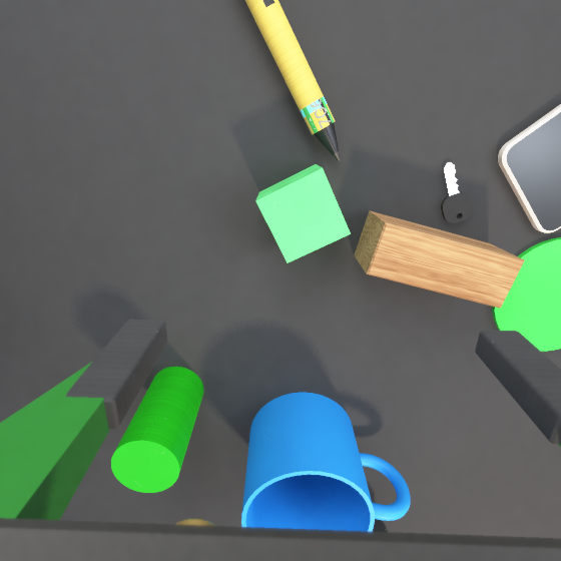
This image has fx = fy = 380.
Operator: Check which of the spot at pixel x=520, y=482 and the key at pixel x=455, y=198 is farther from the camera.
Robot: The spot at pixel x=520, y=482
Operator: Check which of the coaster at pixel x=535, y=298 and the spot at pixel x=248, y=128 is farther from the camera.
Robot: The coaster at pixel x=535, y=298
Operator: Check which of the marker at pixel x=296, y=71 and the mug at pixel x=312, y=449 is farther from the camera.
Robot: The mug
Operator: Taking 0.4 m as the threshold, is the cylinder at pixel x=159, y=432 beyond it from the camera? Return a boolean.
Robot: False
